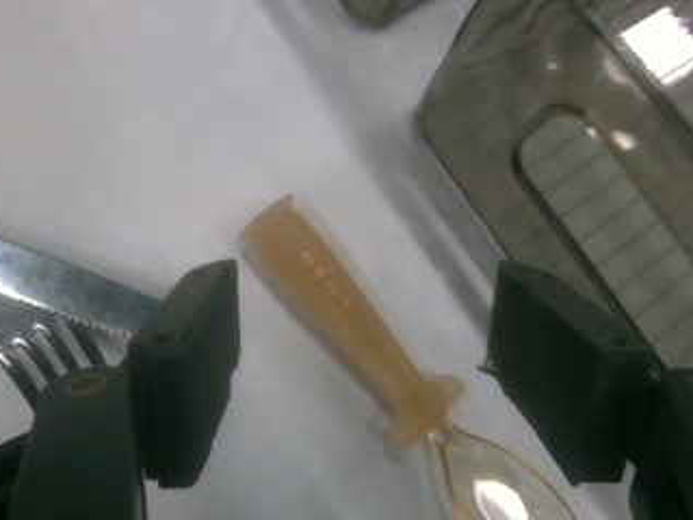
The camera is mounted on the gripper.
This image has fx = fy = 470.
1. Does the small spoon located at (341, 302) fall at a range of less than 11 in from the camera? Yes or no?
yes
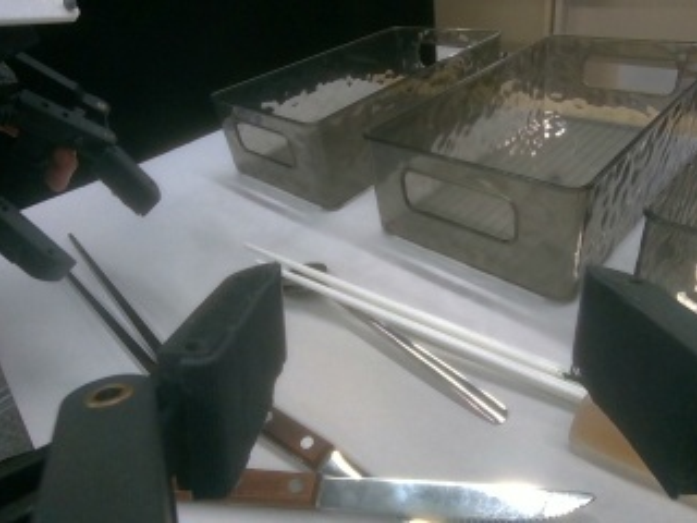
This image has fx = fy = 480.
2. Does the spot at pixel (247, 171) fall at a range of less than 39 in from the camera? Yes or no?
yes
